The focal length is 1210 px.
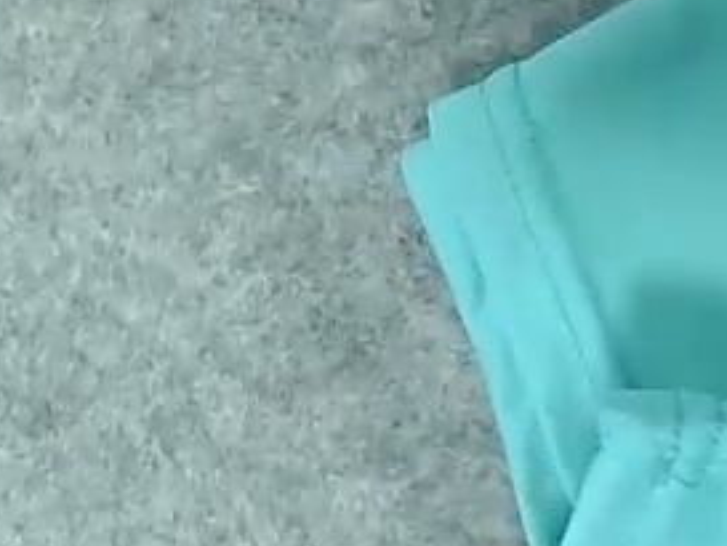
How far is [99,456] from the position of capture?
24.2 cm

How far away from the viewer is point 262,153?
0.226 metres

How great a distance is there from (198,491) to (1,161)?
0.246ft

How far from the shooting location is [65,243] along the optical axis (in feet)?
0.784

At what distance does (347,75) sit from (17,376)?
0.091 m

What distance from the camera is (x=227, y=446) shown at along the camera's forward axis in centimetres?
23.5

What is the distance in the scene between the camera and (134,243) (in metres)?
0.234

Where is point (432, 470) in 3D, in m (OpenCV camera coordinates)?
(0.013, 0.037, 0.225)

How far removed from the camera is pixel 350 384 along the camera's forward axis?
22.8cm

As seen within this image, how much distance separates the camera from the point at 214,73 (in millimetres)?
227

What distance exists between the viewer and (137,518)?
241 mm

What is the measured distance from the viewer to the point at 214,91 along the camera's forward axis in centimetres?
22.7

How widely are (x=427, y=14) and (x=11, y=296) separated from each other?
9.9cm

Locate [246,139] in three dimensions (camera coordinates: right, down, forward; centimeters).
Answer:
(-2.1, -2.4, 22.6)

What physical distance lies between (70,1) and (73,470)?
0.298ft

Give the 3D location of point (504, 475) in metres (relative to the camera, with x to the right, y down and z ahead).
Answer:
(0.026, 0.038, 0.222)

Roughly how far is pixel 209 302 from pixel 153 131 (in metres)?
0.033
